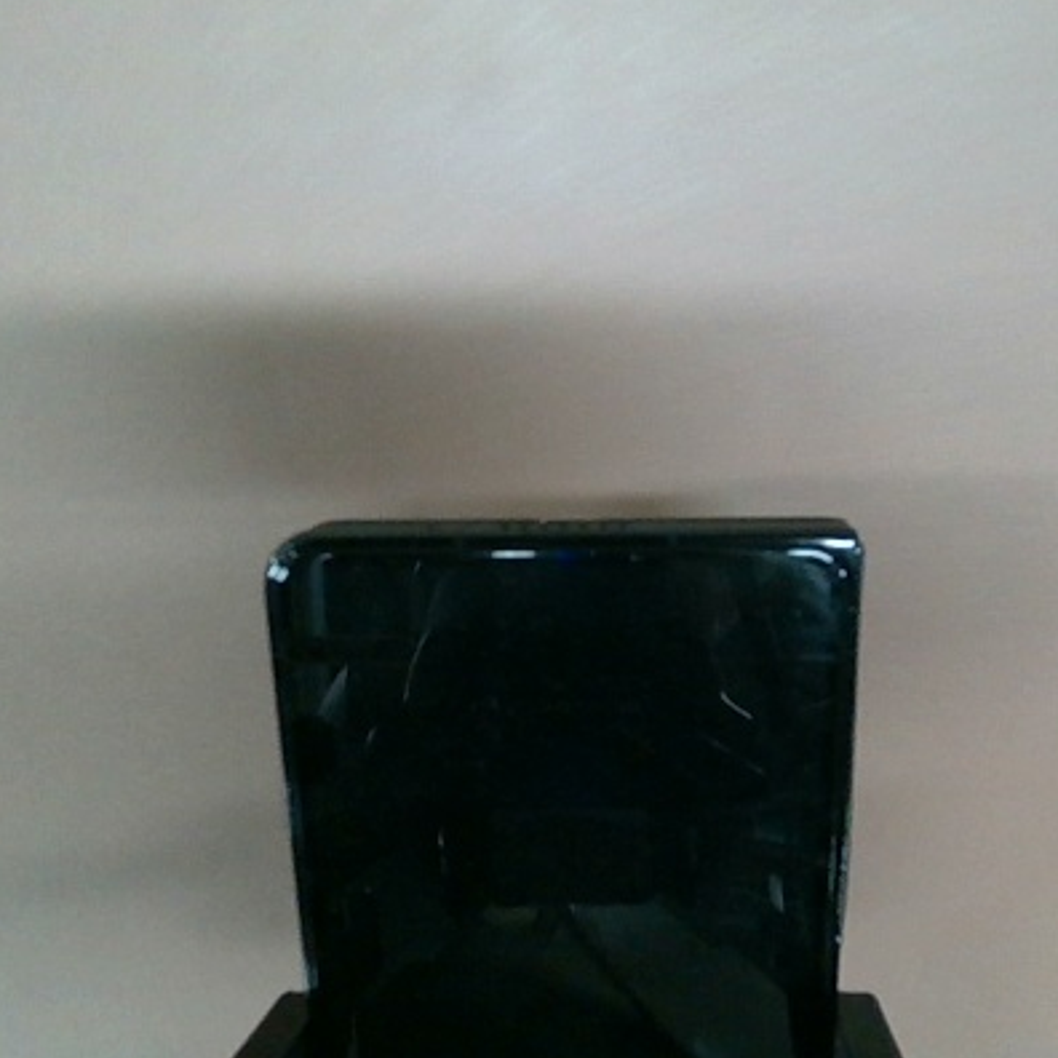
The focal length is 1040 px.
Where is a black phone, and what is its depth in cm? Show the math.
Location: (570, 736)
Opposite edges: (300, 895), (842, 895)
Size in the image = 842 - 300 = 542 px
Real size ≈ 6.6 cm
Distance from the camera = focal length * real size / size in the image = 1040 * 6.6 / 542 = 12.7 cm
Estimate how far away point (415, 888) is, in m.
0.12
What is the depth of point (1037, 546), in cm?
18.1
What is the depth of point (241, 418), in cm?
15.6
